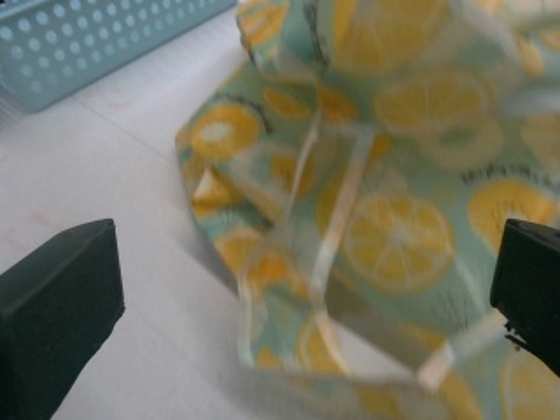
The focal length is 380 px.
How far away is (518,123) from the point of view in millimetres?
169

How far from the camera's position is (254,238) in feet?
0.689

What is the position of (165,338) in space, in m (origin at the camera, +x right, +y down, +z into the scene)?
(-0.061, 0.069, 0.201)

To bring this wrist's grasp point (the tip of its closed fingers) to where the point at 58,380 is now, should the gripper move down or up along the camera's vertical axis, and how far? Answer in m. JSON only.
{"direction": "down", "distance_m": 0.023}

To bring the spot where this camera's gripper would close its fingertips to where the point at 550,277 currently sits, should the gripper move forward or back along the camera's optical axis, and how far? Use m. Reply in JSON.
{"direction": "back", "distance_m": 0.037}

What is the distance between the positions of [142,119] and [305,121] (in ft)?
0.571

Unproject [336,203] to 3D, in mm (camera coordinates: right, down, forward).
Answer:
(28, -3, 187)

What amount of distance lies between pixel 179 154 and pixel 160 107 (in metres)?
0.082

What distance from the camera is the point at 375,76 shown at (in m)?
0.153

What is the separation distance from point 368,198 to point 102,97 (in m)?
0.275

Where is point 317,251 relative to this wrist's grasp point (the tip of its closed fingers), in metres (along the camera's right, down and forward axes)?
(0.012, 0.014, 0.073)

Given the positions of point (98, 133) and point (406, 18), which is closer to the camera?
point (406, 18)

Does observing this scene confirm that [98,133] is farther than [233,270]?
Yes

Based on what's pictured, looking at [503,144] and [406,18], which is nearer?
[406,18]

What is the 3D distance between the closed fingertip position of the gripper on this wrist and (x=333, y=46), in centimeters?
7.9

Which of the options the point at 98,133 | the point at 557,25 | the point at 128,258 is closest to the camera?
the point at 557,25

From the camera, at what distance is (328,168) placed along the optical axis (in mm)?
189

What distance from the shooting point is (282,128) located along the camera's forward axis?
8.42 inches

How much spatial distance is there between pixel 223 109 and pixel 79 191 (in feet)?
0.419

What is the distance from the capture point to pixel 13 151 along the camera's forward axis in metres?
0.300

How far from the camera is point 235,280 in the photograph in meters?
0.222

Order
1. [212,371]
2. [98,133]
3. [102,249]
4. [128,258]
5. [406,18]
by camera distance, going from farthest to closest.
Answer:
[98,133] → [128,258] → [212,371] → [406,18] → [102,249]

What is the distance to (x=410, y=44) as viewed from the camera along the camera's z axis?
143 mm

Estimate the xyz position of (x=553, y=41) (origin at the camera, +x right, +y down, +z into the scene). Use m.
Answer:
(0.113, -0.070, 0.159)

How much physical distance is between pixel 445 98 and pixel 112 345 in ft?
0.661

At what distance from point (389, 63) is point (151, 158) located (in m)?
0.201

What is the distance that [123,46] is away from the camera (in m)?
0.359
